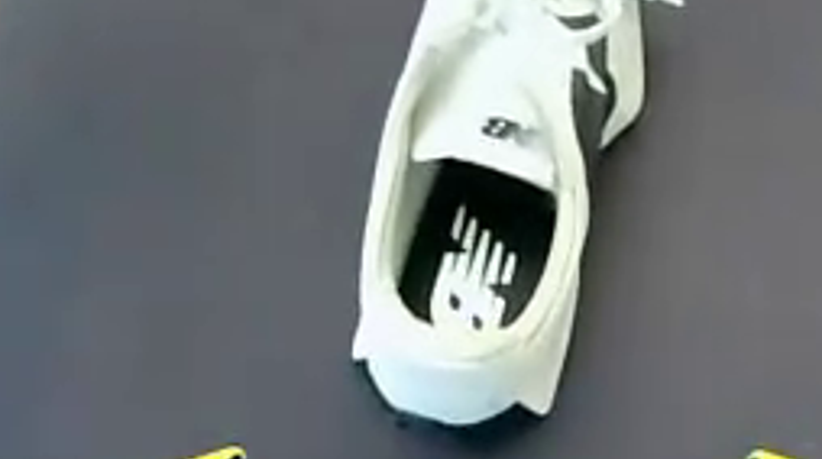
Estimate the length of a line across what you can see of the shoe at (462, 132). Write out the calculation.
Physical size ~ 7.5 cm
Edges: (391, 110), (586, 170)
Apparent size = sqrt((586 - 391)**2 + (170 - 110)**2) = 204 px
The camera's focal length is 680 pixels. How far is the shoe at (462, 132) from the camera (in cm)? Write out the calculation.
Distance from the camera = focal length * physical size / apparent size = 680 * 7.5 / 204 = 25.0 cm
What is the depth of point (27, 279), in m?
0.325
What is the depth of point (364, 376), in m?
0.308
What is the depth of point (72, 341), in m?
0.315
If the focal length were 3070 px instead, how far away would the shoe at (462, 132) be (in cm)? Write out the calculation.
Distance from the camera = focal length * physical size / apparent size = 3070 * 7.5 / 204 = 112.9 cm
